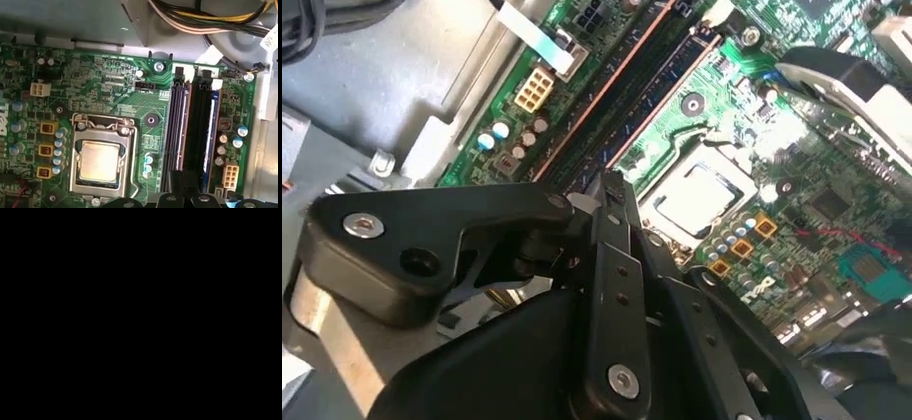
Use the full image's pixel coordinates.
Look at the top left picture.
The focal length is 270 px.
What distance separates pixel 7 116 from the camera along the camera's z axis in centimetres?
22.6

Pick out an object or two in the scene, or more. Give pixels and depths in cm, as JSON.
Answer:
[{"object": "silver processor socket", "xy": [99, 160], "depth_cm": 21.7}, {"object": "green motherboard", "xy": [107, 79], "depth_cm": 21.5}, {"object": "small white connector", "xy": [230, 174], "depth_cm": 20.2}]

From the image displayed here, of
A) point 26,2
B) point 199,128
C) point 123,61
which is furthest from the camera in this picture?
point 123,61

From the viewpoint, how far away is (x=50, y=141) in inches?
8.77

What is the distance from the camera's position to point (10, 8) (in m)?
0.13

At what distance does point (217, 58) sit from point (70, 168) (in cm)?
14.9

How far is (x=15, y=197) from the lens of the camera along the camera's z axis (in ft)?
0.76

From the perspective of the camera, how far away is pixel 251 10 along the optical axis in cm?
20.9

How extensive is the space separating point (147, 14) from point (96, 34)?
46mm

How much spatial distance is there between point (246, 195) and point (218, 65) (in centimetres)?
11.6

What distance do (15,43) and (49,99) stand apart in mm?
52

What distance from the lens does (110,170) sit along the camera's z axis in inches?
8.54

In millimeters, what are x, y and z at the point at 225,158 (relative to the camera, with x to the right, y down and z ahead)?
(69, 43, 206)

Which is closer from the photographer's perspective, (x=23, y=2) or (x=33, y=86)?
(x=23, y=2)

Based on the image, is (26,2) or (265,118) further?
(265,118)

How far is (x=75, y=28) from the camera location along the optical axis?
0.547 ft

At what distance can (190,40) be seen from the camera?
0.706 feet

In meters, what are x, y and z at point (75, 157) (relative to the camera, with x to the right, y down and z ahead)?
(-0.051, 0.043, 0.219)
